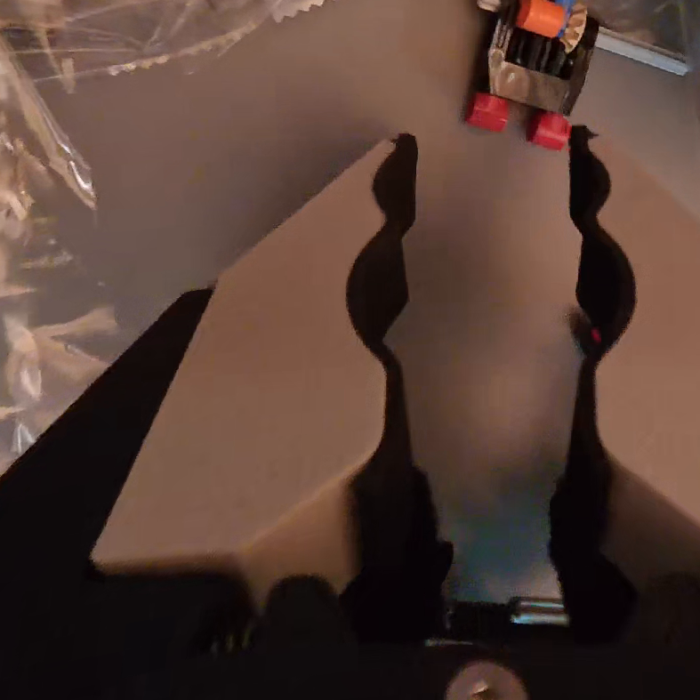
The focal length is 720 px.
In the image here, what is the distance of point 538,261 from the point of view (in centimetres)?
16.8

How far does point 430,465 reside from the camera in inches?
7.23

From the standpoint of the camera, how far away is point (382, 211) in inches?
4.15

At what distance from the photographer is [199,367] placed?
3.46 inches

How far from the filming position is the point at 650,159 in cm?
16.0

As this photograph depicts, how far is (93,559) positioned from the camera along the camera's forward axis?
73mm

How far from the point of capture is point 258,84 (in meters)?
0.157

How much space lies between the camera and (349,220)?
0.105 meters

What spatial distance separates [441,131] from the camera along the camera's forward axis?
0.523ft
